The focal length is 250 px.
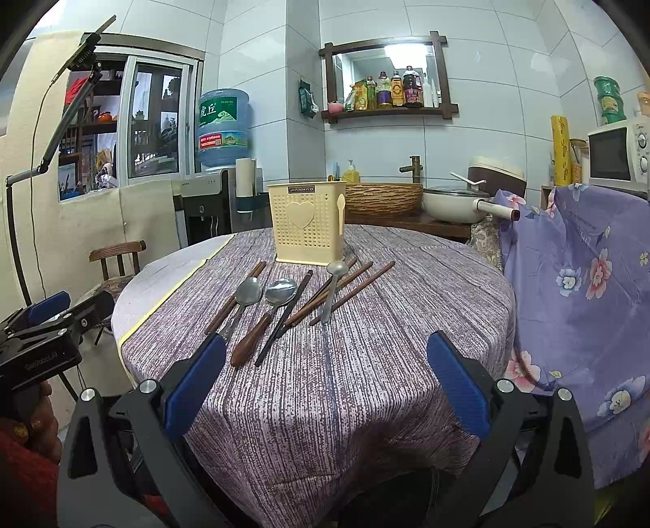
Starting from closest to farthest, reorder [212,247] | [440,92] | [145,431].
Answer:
[145,431]
[212,247]
[440,92]

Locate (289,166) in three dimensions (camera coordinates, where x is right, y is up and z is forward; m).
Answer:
(-0.169, 0.452, 1.116)

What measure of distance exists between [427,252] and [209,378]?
0.516m

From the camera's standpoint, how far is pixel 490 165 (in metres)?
0.873

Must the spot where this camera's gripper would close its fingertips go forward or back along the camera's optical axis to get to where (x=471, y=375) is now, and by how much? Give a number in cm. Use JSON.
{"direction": "back", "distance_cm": 5.8}

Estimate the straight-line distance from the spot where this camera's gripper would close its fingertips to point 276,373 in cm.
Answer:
10.2

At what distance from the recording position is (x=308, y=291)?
0.362 meters

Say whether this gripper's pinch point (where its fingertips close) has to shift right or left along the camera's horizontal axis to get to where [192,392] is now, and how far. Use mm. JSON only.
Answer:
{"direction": "left", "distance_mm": 50}

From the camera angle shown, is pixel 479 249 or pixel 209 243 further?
pixel 479 249

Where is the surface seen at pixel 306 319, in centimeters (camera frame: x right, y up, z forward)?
(-2.3, -6.7, 28.8)

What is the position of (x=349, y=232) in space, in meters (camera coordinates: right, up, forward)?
(0.073, 0.090, 0.751)

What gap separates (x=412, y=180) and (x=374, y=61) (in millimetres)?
779

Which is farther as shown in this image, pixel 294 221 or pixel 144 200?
pixel 144 200

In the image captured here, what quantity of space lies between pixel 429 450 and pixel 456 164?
1.314 meters

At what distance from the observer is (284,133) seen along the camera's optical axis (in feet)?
3.468

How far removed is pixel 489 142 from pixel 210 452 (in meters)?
1.515

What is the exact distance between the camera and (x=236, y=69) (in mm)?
1041

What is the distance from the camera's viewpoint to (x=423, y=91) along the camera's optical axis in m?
0.992

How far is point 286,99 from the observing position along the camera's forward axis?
1.001 metres

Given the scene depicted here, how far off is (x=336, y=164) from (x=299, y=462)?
4.732 feet

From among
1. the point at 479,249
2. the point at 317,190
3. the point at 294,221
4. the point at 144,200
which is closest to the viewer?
the point at 317,190

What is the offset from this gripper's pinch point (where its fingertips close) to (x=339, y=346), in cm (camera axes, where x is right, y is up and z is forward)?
(1.3, -4.6, 10.6)

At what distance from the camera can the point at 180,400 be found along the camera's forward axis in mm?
64

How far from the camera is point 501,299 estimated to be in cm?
28.9

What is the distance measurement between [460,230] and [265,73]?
3.878 feet

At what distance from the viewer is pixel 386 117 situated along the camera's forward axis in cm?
119.7

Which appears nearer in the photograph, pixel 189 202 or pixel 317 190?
pixel 317 190
